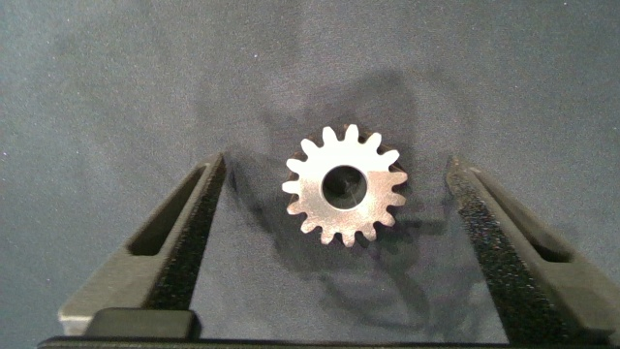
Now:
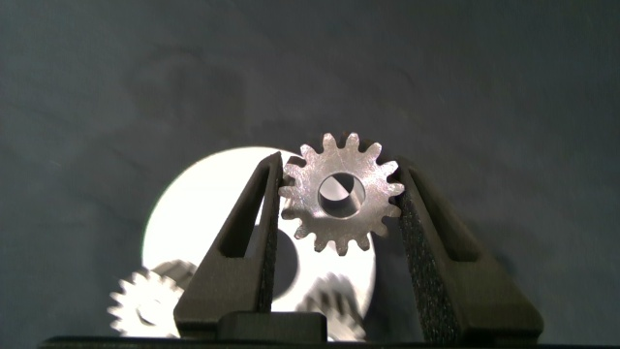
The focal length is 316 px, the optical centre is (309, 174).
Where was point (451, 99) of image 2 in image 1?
out of view
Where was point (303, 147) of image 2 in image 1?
moved
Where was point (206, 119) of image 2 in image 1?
out of view
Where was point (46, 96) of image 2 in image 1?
out of view
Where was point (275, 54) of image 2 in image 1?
out of view
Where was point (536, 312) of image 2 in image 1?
on the gripper
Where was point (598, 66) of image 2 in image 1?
out of view
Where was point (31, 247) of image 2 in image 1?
out of view
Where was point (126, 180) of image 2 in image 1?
out of view
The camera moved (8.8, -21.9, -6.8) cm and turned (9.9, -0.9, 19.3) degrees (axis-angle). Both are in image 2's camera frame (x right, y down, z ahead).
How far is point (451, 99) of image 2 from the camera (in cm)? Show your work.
In image 1: out of view, so can't triangulate
Depth ≈ 19.5 cm
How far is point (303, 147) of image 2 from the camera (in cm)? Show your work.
In image 1: it moved, so can't triangulate
Depth ≈ 10.3 cm
